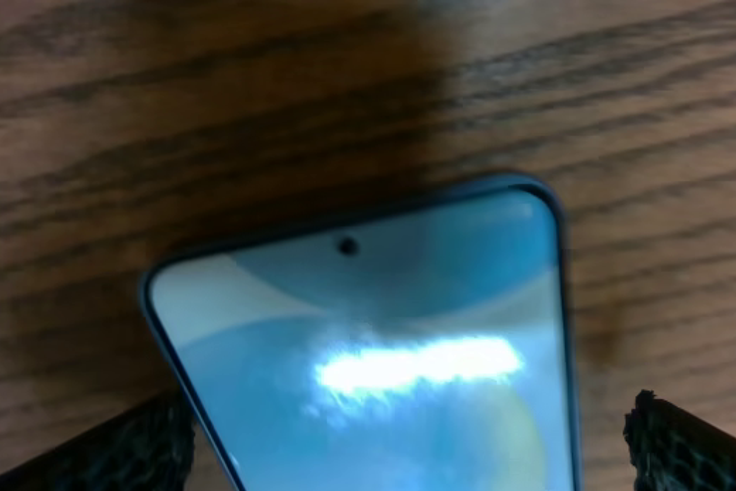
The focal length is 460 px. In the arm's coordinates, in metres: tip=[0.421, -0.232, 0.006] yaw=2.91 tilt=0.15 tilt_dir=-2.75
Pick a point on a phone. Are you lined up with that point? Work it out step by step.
Phone: at (363, 331)
Spot straight below the gripper: (414, 417)
Offset right in the picture ≈ -0.009 m
Offset up in the picture ≈ 0.020 m
Picture right, in the arm's axes = (cos(yaw), sin(yaw)) = (cos(2.91), sin(2.91)) = (-0.973, 0.230)
Picture up, in the arm's axes = (-sin(yaw), cos(yaw)) = (-0.230, -0.973)
Move = offset right × picture right + offset up × picture up = -0.009 × (-0.973, 0.230) + 0.020 × (-0.230, -0.973) = (0.004, -0.022) m
Goal = tip + move = (0.421, -0.232) + (0.004, -0.022) = (0.425, -0.254) m
Distance to move = √(0.004² + (-0.022)²) = 0.022 m
Lined up (within 0.02 m)? 0.022 ≥ 0.02, so no
